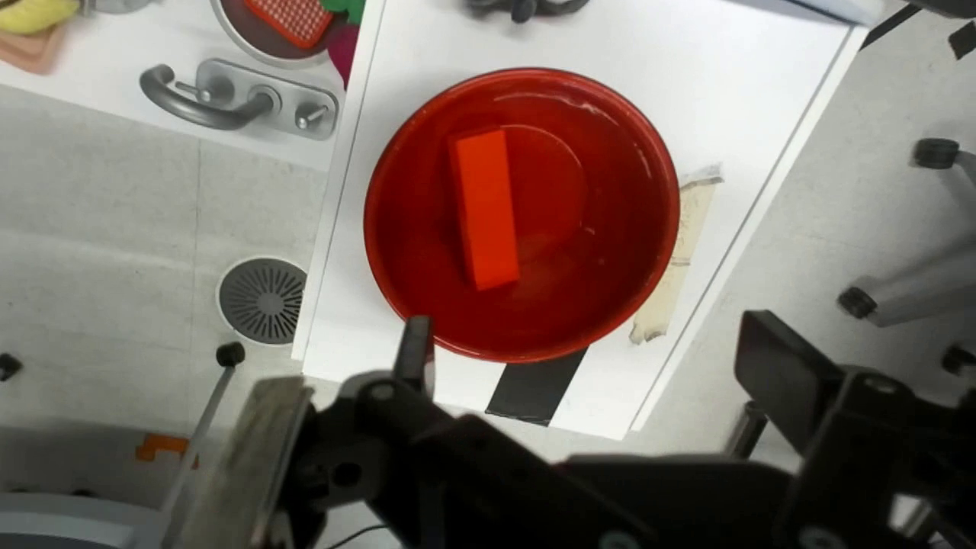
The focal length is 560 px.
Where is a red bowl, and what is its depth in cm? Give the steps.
Position in the image: (610, 305)
Opposite edges: (401, 127), (644, 301)
Span in pixels = sqrt((644 - 401)^2 + (301 - 127)^2) = 299 px
Physical span ≈ 15.1 cm
Distance = focal length * physical span / span in pixels = 560 * 15.1 / 299 = 28.3 cm
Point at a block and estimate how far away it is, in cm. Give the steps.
Position in the image: (488, 210)
Opposite edges: (477, 135), (492, 287)
Span in pixels = sqrt((492 - 477)^2 + (287 - 135)^2) = 153 px
Physical span ≈ 8.5 cm
Distance = focal length * physical span / span in pixels = 560 * 8.5 / 153 = 31.1 cm
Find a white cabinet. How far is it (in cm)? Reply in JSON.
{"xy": [733, 85], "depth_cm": 30.4}
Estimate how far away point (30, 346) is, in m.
1.30
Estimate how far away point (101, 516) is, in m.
1.00
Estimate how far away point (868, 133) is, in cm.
120.3
